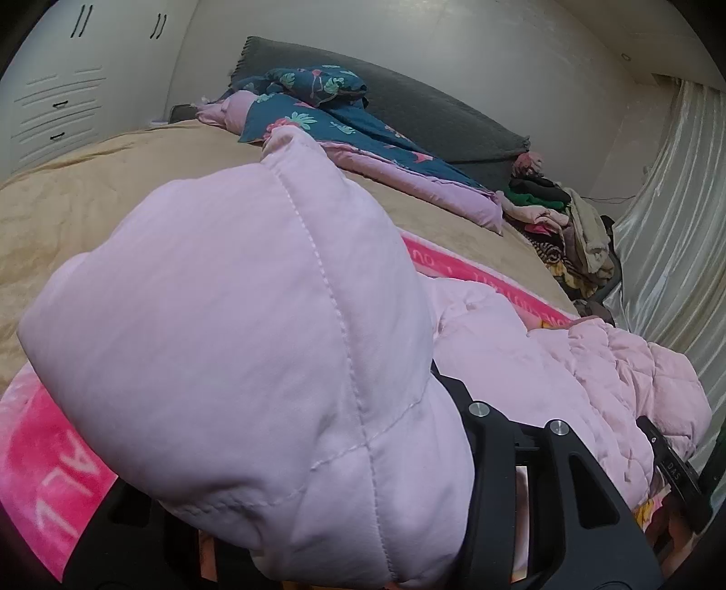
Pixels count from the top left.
> Please tell me the depth of the pink jacket seen at (254, 345) as seen from the camera. (in inches) Digits only.
2.2
> Is the separation between the spot at pixel (316, 266) and the camera under 2 inches? True or false?
false
> Order the spot at pixel (138, 217) and the spot at pixel (322, 93) by distance to the camera: which is closest?
spot at pixel (138, 217)
> Is the distance from the camera to the spot at pixel (263, 104) greater than the distance to the spot at pixel (408, 109)? True or false?
false
> From where this photo was taken, how far away is the spot at pixel (218, 76) (inches)? Digits only.
58.8
